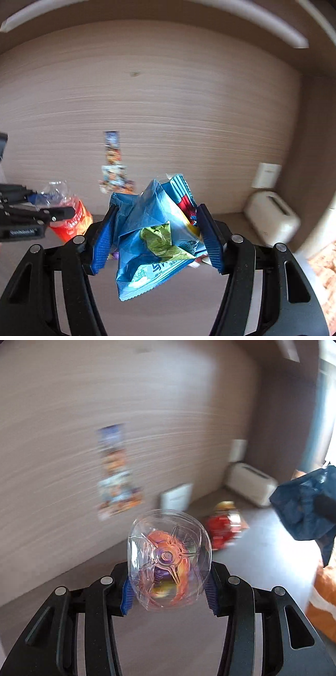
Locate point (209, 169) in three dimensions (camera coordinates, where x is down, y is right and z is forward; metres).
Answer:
(0.004, 0.105, 0.398)

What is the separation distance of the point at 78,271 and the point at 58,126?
353 mm

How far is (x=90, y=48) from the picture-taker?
0.229 meters

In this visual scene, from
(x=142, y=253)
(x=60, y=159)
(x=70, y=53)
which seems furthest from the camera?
(x=60, y=159)

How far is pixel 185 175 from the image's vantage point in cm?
39.7

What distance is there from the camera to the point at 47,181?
35.0 centimetres

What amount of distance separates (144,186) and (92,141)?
0.167m

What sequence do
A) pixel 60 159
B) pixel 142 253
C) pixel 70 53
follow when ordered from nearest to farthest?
pixel 142 253 → pixel 70 53 → pixel 60 159

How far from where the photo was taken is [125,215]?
0.344 feet

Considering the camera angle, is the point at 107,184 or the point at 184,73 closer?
the point at 184,73

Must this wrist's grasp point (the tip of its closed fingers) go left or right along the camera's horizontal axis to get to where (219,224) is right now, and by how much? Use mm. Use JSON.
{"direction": "right", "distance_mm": 40}

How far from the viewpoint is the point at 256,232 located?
1.322 feet

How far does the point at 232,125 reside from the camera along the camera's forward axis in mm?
351

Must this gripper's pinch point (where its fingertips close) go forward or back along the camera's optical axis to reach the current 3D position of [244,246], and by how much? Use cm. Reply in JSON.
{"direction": "back", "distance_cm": 6.1}

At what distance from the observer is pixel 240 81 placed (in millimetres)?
302

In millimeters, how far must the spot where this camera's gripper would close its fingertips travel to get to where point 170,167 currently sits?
255

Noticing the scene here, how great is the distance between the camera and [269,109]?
1.120ft

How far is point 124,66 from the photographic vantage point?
0.262m

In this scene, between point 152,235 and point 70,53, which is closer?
point 152,235

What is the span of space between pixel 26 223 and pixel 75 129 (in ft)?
0.831

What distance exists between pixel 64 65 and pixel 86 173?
26.7cm

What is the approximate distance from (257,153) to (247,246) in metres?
0.398

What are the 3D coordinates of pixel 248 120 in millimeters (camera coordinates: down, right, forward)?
(-118, 205, 350)

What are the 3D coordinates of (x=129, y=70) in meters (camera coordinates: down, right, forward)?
(-0.195, -0.073, 0.268)

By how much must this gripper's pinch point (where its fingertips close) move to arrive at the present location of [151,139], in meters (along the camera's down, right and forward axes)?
(-0.100, -0.029, 0.214)

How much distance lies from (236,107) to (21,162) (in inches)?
23.24

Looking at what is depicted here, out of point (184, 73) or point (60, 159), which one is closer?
point (184, 73)
